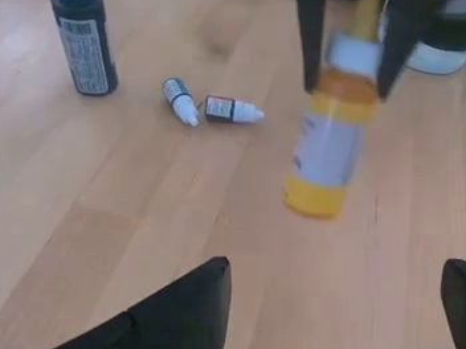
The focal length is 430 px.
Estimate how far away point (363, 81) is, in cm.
20.5
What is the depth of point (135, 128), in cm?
34.4
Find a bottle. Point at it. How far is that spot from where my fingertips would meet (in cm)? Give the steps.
Where the fingertips would meet: pixel (339, 290), depth ≈ 10.9 cm
Bottle: pixel (84, 64), depth ≈ 33.2 cm
Ahead = object depth − fingertip depth = 33.2 − 10.9 = 22.3 cm
Right of the fingertips ≈ -17.6 cm
Down from the fingertips ≈ -13.8 cm
Straight-line distance = √(ahead² + right² + down²) = √(22.3² + (-17.6)² + (-13.8)²) = 31.6 cm
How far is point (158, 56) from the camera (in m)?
0.41
